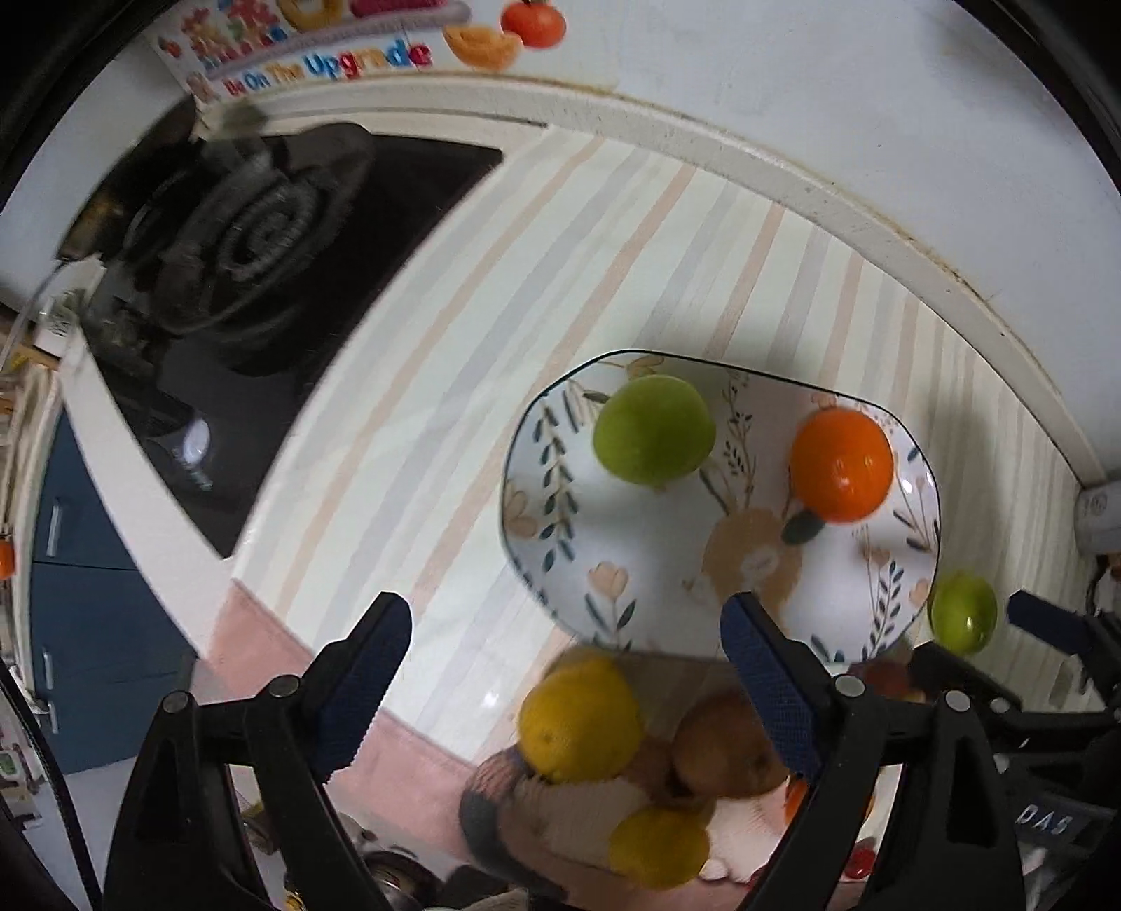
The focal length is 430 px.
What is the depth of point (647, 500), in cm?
23.1
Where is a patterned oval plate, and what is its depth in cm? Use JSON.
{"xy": [636, 567], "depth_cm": 22.5}
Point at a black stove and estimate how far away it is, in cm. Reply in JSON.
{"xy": [246, 270], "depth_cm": 25.7}
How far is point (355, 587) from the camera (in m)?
0.238
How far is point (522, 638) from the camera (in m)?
0.229
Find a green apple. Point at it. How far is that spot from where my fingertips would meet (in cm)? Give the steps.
Where the fingertips would meet: pixel (562, 588), depth ≈ 13.1 cm
Green apple: pixel (656, 432), depth ≈ 18.9 cm
Ahead = object depth − fingertip depth = 18.9 − 13.1 = 5.8 cm
Right of the fingertips ≈ 4.2 cm
Down from the fingertips ≈ -5.5 cm
Distance = √(ahead² + right² + down²) = √(5.8² + 4.2² + (-5.5)²) = 9.0 cm
